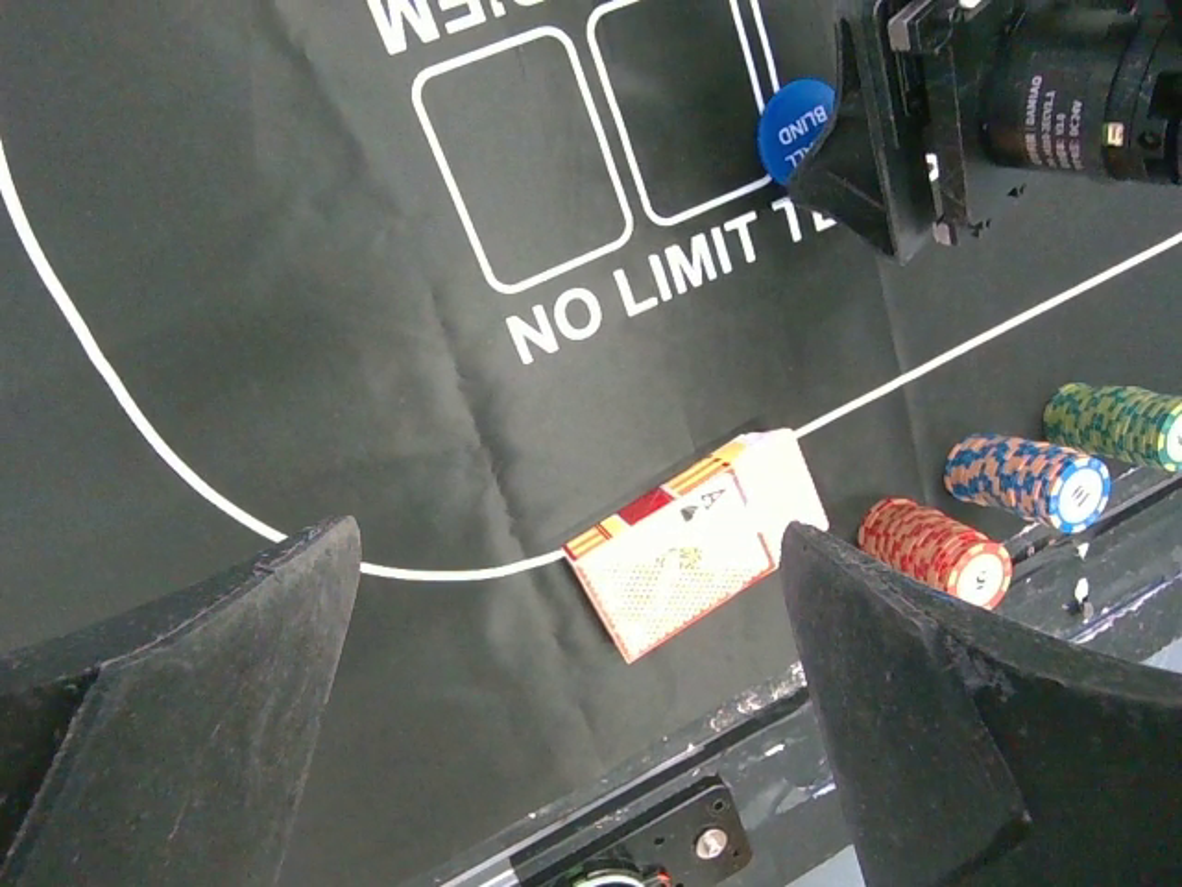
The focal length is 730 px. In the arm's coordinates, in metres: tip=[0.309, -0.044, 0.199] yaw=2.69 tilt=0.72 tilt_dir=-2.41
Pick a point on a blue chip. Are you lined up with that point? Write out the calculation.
Blue chip: at (798, 111)
Spot straight below the gripper: (442, 403)
Gap right in the image ≈ 0.159 m
Gap up in the image ≈ 0.128 m
Image right, in the arm's axes = (cos(yaw), sin(yaw)) = (cos(2.69), sin(2.69)) = (-0.900, 0.436)
Image up, in the arm's axes = (-sin(yaw), cos(yaw)) = (-0.436, -0.900)
Move = gap right × image right + gap up × image up = 0.159 × (-0.900, 0.436) + 0.128 × (-0.436, -0.900) = (-0.199, -0.046) m
Target = tip + move = (0.309, -0.044) + (-0.199, -0.046) = (0.110, -0.090) m
Distance to move = √((-0.199)² + (-0.046)²) = 0.204 m
Lined up (within 0.02 m)? 0.204 ≥ 0.02, so no
